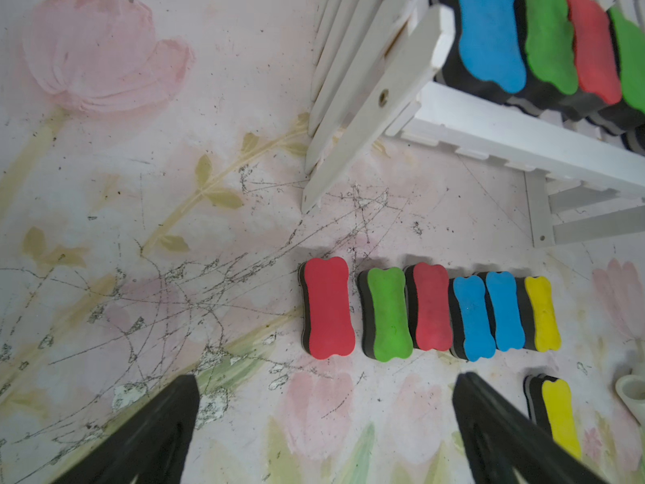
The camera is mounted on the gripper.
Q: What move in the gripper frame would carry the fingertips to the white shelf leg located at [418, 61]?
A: 0.031 m to the right, 0.096 m up and 0.045 m forward
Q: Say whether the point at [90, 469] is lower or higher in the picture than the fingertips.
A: lower
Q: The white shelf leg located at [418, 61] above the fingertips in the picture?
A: yes
